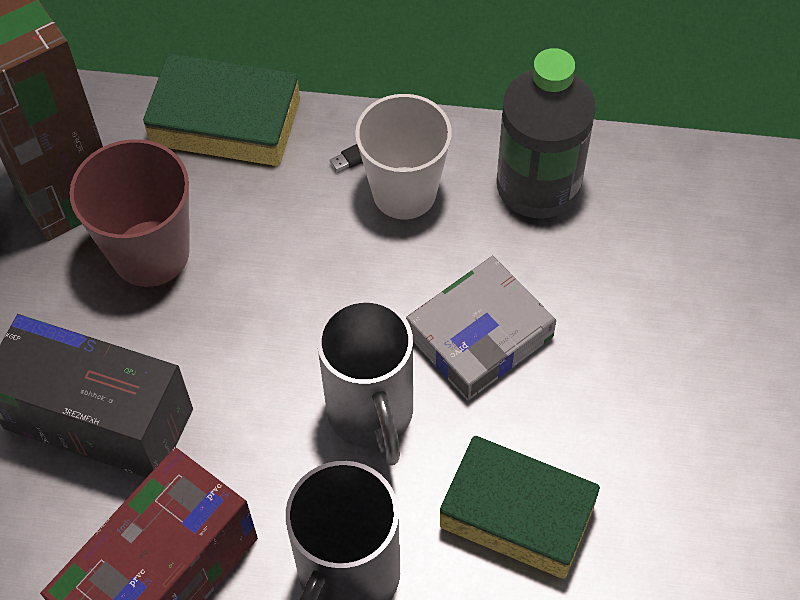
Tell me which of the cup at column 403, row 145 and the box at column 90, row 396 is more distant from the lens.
the cup

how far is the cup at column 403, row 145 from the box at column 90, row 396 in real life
around 332 mm

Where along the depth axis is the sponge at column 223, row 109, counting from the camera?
around 1134 mm

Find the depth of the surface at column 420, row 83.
around 2333 mm

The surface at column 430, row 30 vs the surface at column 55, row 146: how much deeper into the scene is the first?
around 1360 mm

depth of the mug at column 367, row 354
around 1027 mm

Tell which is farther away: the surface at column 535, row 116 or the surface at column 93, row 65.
the surface at column 93, row 65

